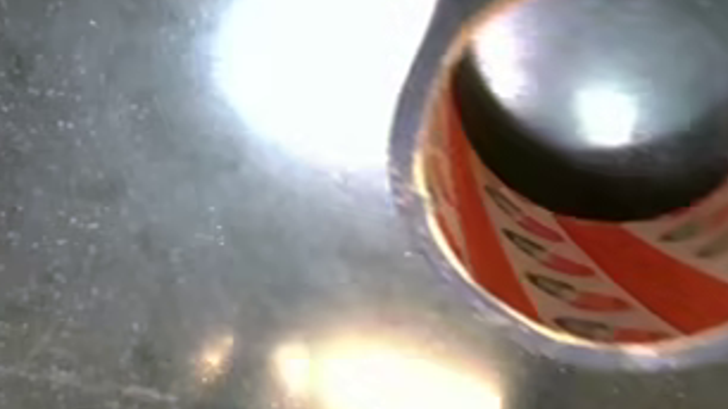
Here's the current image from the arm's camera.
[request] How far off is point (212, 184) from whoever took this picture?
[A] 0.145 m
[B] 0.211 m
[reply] B
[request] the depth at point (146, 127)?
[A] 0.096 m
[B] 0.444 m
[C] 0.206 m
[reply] C
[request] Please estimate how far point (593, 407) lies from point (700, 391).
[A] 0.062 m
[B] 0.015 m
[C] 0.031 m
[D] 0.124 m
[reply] C
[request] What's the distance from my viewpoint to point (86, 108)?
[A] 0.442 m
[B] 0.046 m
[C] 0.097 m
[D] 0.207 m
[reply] D
